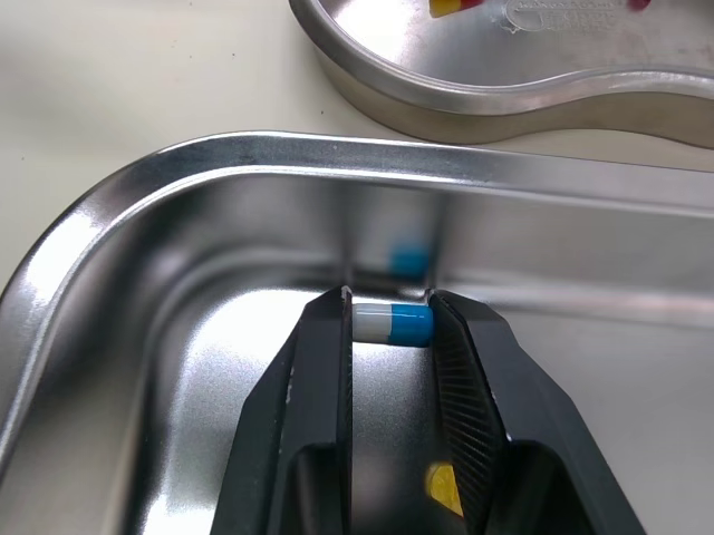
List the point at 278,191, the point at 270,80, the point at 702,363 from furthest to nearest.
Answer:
the point at 270,80 > the point at 702,363 > the point at 278,191

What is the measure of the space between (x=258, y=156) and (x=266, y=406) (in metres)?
0.05

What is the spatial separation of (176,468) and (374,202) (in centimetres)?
6.7

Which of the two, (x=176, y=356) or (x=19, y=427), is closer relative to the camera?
(x=19, y=427)

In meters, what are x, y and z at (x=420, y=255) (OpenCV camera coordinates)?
(0.015, -0.003, 0.096)

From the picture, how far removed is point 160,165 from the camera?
3.20 inches

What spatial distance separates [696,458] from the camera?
0.10 m

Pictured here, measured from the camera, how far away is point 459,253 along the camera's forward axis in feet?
0.31

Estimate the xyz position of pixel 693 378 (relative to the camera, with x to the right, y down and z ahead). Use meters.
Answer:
(0.084, 0.026, 0.105)

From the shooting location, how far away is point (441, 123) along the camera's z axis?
0.359 ft

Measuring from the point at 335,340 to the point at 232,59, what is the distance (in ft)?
0.33

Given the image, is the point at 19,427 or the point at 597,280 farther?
the point at 597,280

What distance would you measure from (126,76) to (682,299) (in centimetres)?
16.7

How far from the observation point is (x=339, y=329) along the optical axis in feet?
0.26

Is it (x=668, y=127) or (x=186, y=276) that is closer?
(x=186, y=276)

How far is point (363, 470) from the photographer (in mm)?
93

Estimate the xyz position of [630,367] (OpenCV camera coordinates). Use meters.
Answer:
(0.068, 0.023, 0.105)

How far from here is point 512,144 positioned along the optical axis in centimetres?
11.7

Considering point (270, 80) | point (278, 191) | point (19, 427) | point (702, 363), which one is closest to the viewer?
point (19, 427)

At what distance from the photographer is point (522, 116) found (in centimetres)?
11.1

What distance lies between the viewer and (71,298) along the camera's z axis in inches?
2.93

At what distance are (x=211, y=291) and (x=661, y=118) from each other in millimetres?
128

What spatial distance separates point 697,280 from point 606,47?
0.09m
